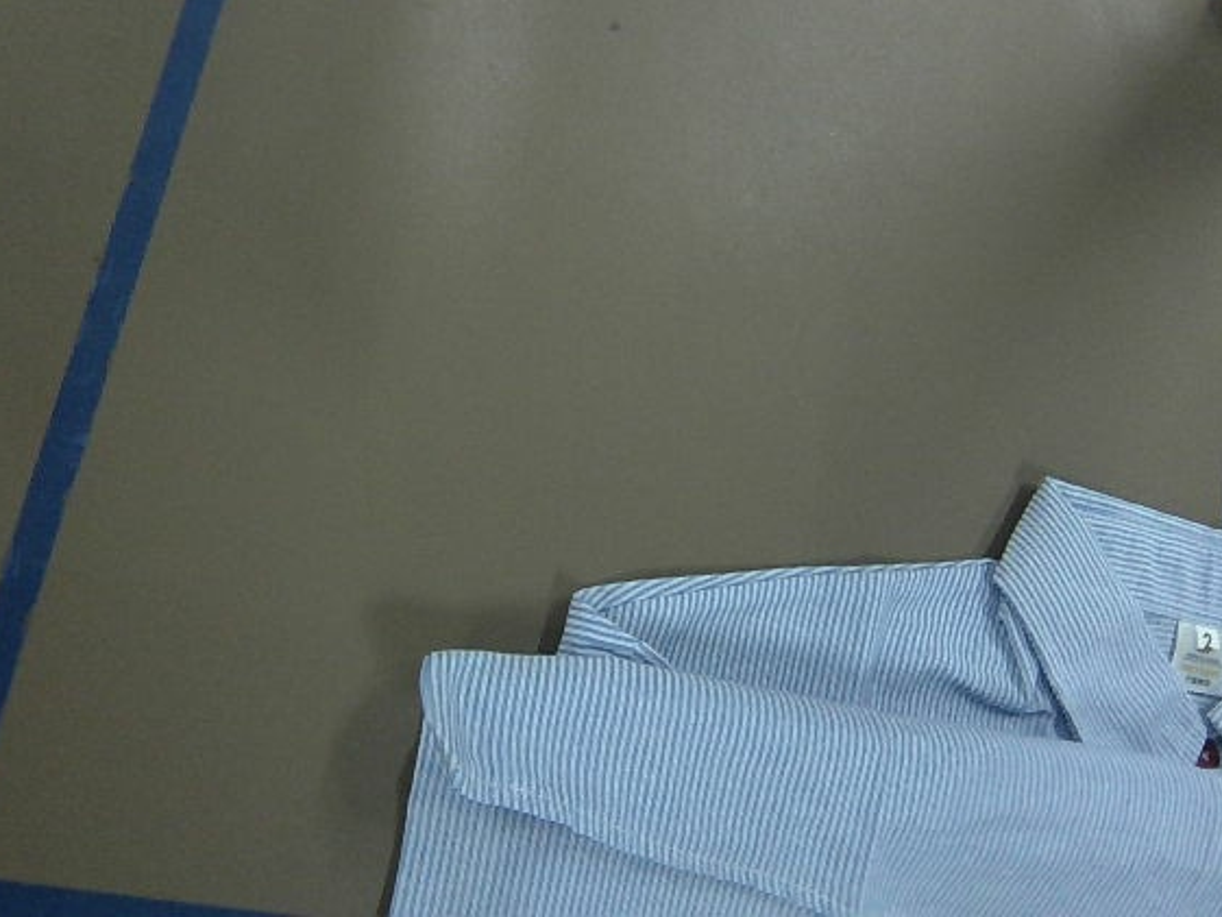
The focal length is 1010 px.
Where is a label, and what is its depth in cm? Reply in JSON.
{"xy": [1201, 645], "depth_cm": 36.8}
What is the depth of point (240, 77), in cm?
29.2
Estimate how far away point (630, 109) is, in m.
0.328
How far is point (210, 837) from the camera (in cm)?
26.5
